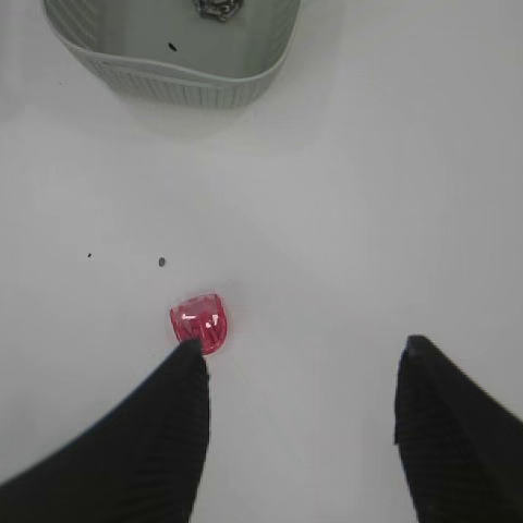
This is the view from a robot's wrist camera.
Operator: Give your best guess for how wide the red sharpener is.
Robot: 3.6 cm
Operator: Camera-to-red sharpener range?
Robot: 37.5 cm
